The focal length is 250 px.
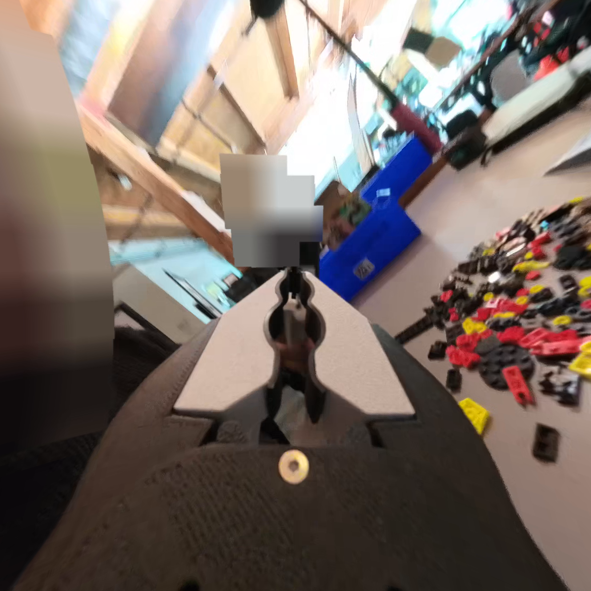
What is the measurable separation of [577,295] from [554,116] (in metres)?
0.39

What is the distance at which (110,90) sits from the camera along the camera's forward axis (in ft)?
6.72

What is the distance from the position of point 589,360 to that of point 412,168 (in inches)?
31.69

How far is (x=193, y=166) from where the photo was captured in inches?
161.50

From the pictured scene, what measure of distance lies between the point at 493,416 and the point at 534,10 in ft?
8.14

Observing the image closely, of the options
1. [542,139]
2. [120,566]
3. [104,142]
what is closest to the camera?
[120,566]

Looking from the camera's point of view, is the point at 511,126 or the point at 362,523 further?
the point at 511,126

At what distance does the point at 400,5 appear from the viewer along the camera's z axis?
4433 mm

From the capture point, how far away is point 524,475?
0.12 meters

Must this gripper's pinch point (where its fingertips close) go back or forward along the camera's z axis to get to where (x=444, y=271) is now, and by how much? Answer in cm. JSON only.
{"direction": "forward", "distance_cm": 17.2}

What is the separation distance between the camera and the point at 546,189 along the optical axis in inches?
10.65

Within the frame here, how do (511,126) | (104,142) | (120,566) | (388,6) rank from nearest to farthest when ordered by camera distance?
(120,566), (511,126), (104,142), (388,6)

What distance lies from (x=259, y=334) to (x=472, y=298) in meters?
0.23

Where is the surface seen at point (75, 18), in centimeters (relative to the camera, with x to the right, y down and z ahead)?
(-126.8, -159.4, 142.8)

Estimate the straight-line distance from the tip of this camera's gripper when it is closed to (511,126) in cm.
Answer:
54.3

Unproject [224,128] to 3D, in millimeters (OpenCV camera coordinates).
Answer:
(-1265, -2990, 4439)

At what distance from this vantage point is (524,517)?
11.5 centimetres

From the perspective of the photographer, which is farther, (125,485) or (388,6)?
(388,6)

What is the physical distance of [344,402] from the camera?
6.6 centimetres

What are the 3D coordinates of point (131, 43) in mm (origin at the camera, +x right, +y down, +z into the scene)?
(-1284, -1980, 1946)

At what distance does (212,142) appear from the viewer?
14.412 feet

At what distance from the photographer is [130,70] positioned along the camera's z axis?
205.3 cm

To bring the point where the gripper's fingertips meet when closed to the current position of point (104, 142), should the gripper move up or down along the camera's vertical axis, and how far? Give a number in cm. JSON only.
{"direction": "up", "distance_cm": 118.5}

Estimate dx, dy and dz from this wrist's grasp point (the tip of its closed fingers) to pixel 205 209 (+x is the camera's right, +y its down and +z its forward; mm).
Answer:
(-772, -726, 1981)

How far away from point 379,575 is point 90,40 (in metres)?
2.56

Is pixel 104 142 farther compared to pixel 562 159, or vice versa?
pixel 104 142

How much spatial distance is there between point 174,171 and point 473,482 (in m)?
4.78
